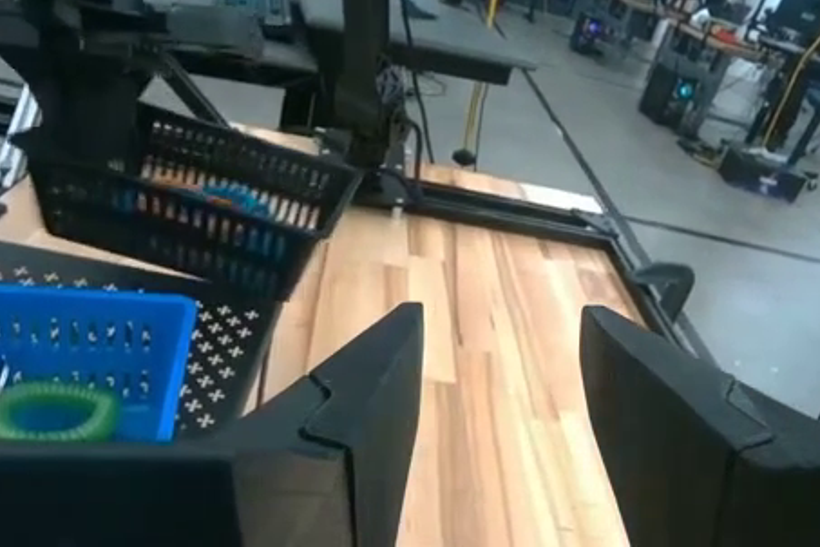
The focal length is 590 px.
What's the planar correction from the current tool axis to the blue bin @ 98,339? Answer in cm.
The gripper should go 16.7 cm left and 8.1 cm down.
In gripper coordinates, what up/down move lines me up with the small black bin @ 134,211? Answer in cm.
Go 5.5 cm down.
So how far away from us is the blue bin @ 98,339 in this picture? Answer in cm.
Estimated at 25.5 cm.
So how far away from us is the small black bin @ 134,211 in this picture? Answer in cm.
Estimated at 33.7 cm.
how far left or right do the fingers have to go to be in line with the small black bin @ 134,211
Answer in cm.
Approximately 19.7 cm left.
